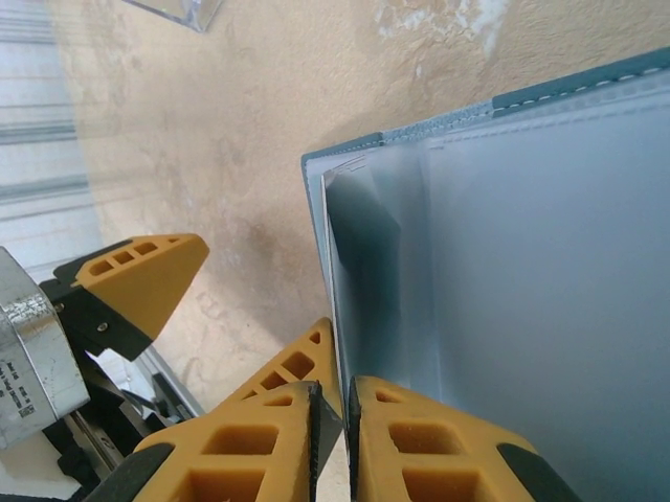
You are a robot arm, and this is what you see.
### How far off is point [388, 184] from whoever took this picture?
1) 12.0cm
2) 8.1cm
1) 12.0cm

### Tell me the distance from the viewpoint to point [26, 339].
1) 16.4cm
2) 10.9cm
3) 24.6cm
2) 10.9cm

### For point [648, 374] and point [367, 118], which is farther from the camera?
1) point [367, 118]
2) point [648, 374]
1) point [367, 118]

### What's the distance from my viewpoint to point [537, 96]?
1) 17.8cm
2) 9.3cm
2) 9.3cm

### depth check: point [431, 186] vs point [44, 192], which is farther
1) point [44, 192]
2) point [431, 186]
1) point [44, 192]

